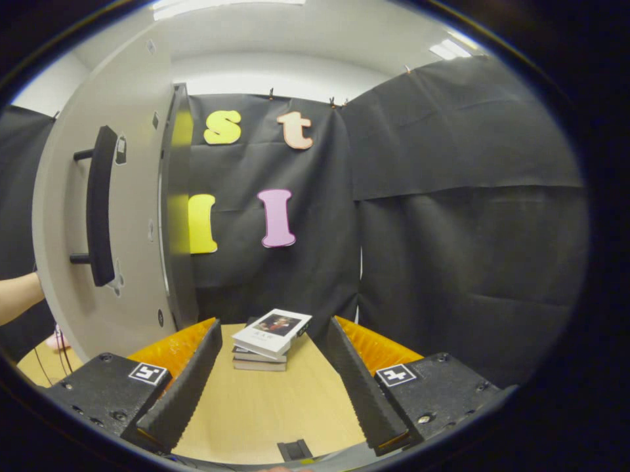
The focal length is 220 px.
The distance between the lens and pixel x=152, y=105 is 9 in.
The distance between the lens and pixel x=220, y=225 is 33 in.
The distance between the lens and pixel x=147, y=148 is 10 in.
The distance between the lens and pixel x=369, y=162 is 37 in.
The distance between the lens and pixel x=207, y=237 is 32 in.
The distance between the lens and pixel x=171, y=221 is 16 in.
